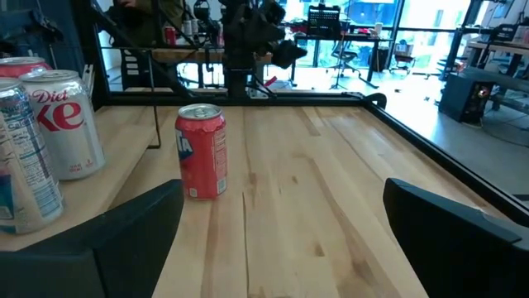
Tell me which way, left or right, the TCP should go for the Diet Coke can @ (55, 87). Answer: In this image, the Diet Coke can @ (55, 87) sits on the gripper's left.
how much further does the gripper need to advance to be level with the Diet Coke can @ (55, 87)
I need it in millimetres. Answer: In the gripper's forward direction, the gap from the tips to the Diet Coke can @ (55, 87) measures 194 millimetres.
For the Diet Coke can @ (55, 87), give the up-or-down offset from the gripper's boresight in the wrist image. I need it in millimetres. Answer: To bring the jaws onto the Diet Coke can @ (55, 87) vertically in the wrist view, the gripper should travel 18 millimetres up.
